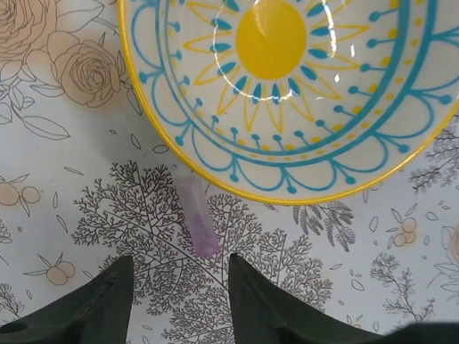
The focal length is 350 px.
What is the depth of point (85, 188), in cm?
16.7
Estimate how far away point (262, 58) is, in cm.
14.9
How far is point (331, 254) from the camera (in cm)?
19.8
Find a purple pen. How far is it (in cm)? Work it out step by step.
Location: (188, 183)
Opposite edges: (185, 174), (209, 256)
Size in the image = √((209 - 185)² + (256 - 174)²) = 85 px
Real size ≈ 4.3 cm
Distance = focal length × real size / size in the image = 350 × 4.3 / 85 = 17.7 cm
